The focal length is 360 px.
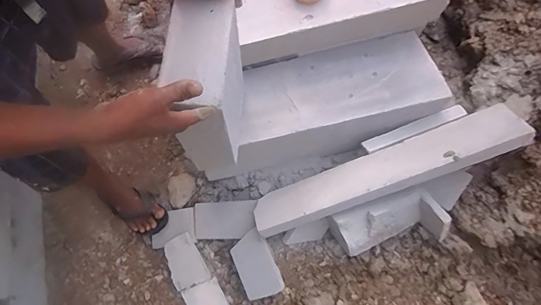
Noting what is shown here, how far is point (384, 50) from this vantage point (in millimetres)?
936

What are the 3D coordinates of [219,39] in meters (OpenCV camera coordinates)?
(-0.083, -0.178, 0.550)

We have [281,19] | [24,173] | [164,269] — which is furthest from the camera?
[164,269]

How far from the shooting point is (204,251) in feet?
3.384

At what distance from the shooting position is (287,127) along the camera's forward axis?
2.784ft

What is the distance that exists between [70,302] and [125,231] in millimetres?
242

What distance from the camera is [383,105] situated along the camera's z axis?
856 millimetres

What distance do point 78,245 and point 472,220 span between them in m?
1.070

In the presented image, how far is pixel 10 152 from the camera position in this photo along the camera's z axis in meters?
0.325

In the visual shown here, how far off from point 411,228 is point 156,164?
76.0 centimetres

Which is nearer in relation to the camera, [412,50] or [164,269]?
[412,50]

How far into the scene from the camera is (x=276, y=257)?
97.4 centimetres

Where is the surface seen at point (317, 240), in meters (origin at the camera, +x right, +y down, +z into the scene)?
(0.119, 0.233, 0.992)

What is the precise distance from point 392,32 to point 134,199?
83.6 cm

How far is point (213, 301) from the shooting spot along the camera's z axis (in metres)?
0.979

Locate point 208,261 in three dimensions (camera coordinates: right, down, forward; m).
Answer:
(-0.184, 0.313, 1.025)

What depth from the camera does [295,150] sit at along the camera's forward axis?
3.519ft

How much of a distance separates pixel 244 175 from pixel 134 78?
58.6cm

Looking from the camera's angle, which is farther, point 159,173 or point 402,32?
point 159,173

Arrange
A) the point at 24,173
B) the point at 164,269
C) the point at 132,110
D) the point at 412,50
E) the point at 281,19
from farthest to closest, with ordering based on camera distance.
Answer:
the point at 164,269 → the point at 412,50 → the point at 281,19 → the point at 24,173 → the point at 132,110

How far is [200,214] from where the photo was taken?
1.020 m

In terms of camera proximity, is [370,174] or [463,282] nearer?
[370,174]

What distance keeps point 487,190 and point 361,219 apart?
1.053ft
